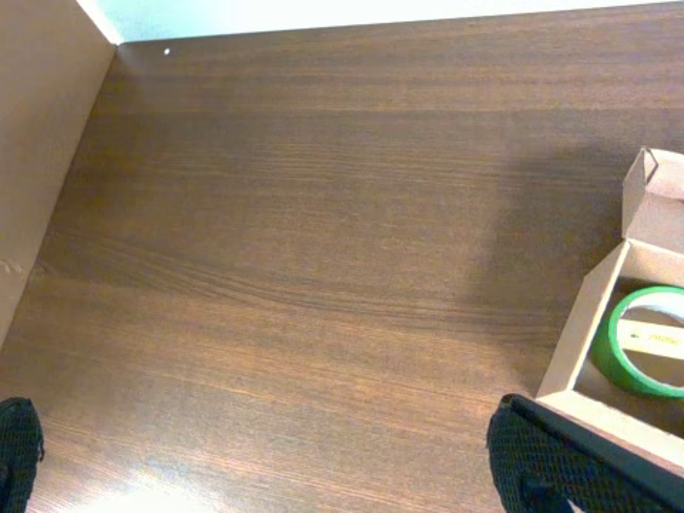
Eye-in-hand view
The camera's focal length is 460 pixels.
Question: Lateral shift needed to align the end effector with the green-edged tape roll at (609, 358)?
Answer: Probably 28.7cm right.

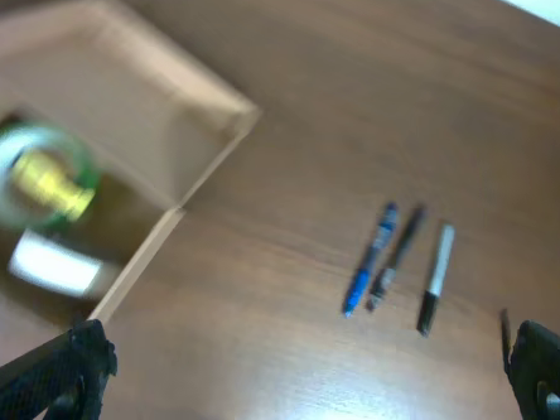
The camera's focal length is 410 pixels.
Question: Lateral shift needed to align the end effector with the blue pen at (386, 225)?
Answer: Probably 8.8cm right.

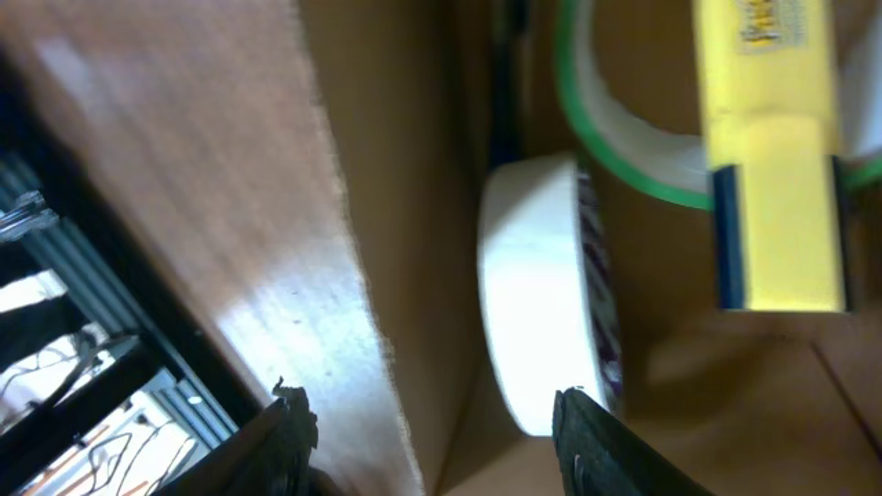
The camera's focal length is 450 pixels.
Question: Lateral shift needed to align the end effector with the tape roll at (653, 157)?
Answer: Probably 6.1cm right.

